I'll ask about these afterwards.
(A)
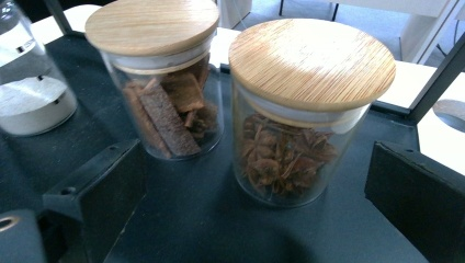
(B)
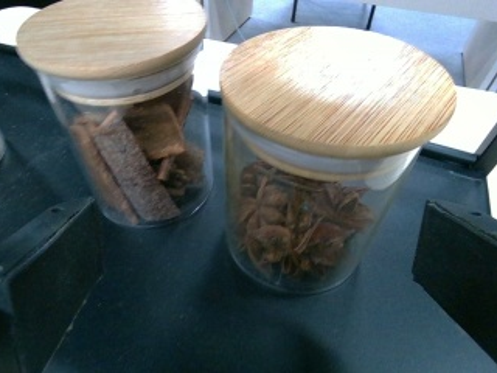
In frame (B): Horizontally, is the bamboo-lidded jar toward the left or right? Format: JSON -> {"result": "right"}
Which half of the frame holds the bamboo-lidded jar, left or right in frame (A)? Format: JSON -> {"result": "right"}
